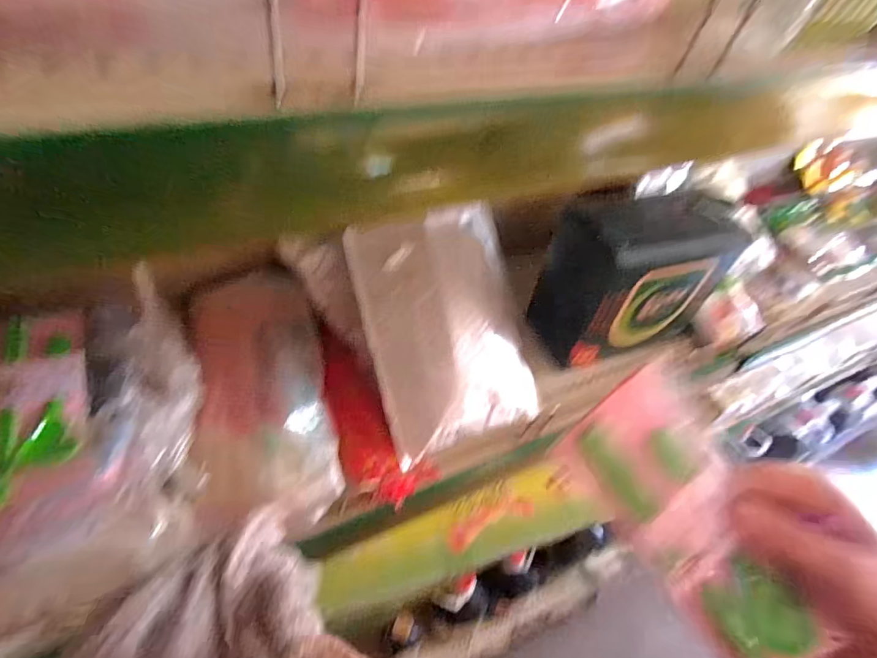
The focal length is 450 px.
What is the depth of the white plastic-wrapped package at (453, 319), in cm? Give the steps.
Edge pixels: (412, 218), (470, 436)
Physical span ≈ 24.1 cm
Span in the image = sqrt((470 - 412)^2 + (436 - 218)^2) = 226 px
Depth = focal length * physical span / span in the image = 450 * 24.1 / 226 = 48.0 cm
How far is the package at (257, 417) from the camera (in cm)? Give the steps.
Edge pixels: (248, 272), (294, 533)
Physical span ≈ 25.2 cm
Span in the image = sqrt((294 - 248)^2 + (533 - 272)^2) = 265 px
Depth = focal length * physical span / span in the image = 450 * 25.2 / 265 = 42.8 cm
